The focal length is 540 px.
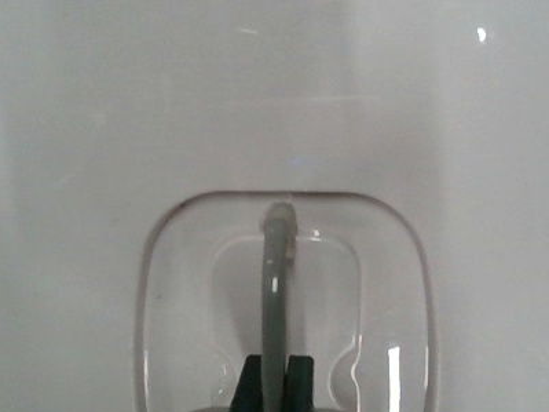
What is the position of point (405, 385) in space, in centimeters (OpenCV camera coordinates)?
(4.3, 5.9, 17.3)

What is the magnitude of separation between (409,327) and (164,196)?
0.090m

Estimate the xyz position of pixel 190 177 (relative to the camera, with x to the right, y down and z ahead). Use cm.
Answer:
(-2.6, -0.9, 17.1)

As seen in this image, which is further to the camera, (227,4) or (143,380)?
(143,380)

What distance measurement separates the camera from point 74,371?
17.9cm

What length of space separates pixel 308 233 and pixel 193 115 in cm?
5.2

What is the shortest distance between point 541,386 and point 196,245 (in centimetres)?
12.2

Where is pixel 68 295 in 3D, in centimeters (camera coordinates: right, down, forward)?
(-6.7, 2.9, 17.7)

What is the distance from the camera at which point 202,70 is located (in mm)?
164

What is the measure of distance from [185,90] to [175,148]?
0.018m

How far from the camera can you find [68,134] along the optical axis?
0.172 metres

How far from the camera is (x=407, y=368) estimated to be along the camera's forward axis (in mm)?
173

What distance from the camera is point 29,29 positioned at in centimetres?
16.6

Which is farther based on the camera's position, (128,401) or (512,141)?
(128,401)

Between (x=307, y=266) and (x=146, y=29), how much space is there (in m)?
0.088

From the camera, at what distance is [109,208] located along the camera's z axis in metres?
0.174

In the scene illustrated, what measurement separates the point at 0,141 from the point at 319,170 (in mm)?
100

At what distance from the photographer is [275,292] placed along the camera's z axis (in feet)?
0.534

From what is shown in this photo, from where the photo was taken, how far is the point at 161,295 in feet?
0.582

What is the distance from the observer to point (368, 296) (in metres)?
0.172
